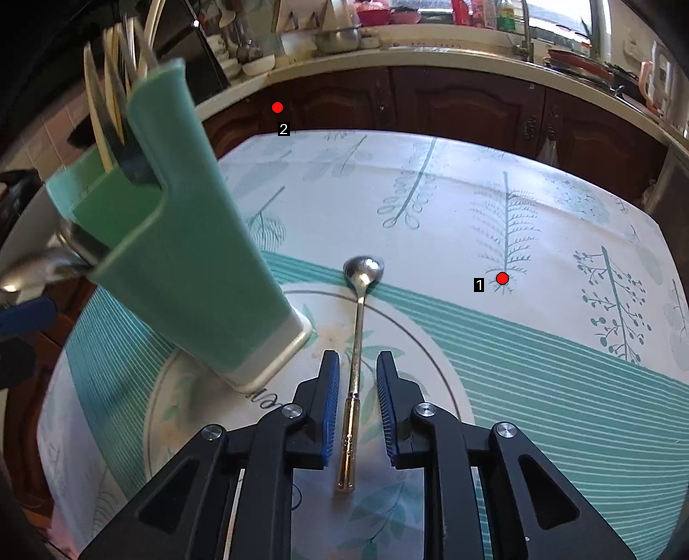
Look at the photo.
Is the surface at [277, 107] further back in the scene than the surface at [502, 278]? yep
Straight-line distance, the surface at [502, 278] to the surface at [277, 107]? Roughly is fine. around 991 mm
